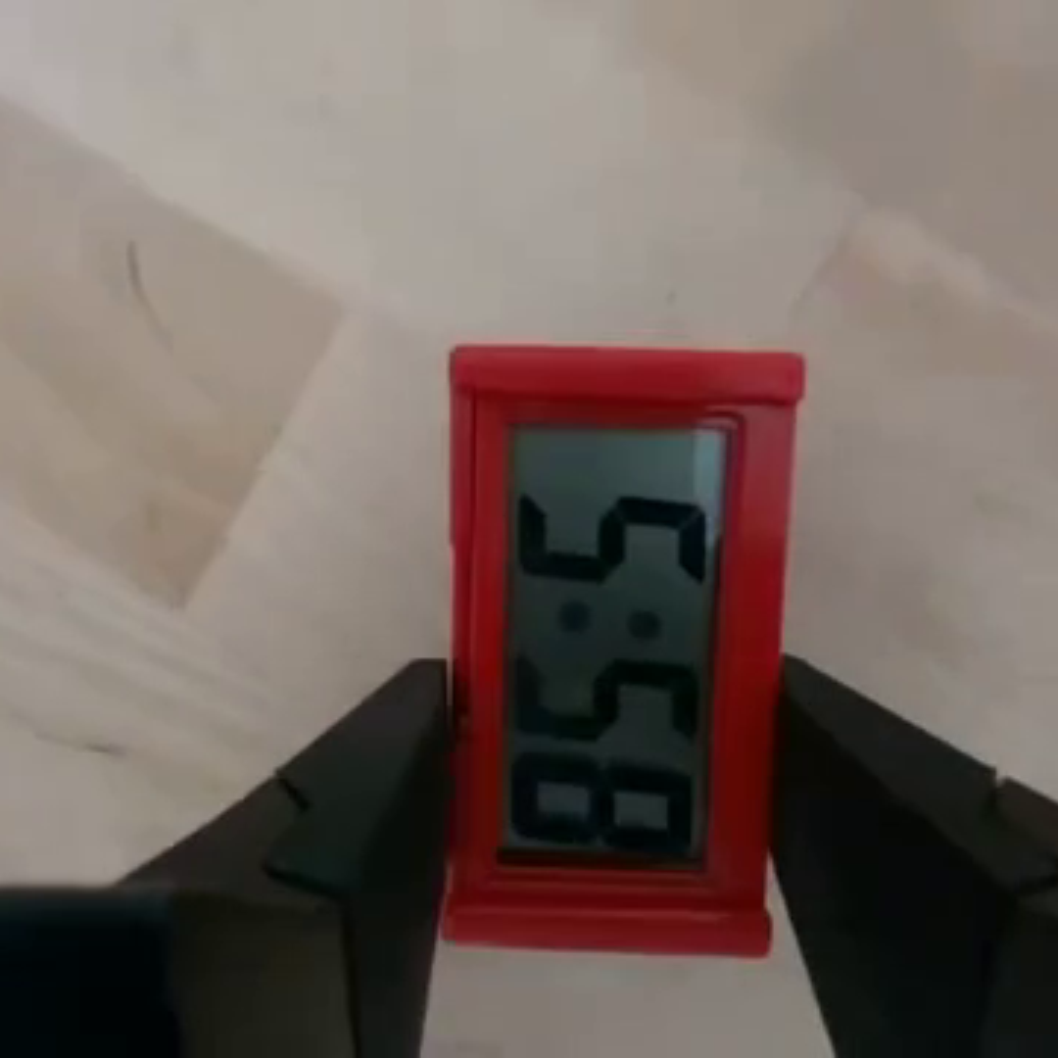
### Planning a pinch grasp: is the small red clock narrower than the 7.7 cm finger gap? Answer yes or no.
Yes.

### What's your best estimate of how long the small red clock is? Reply in plain English.
6.0 cm end to end.

### Depth reading at the small red clock? Reply in plain English.
Estimated at 9.7 cm.

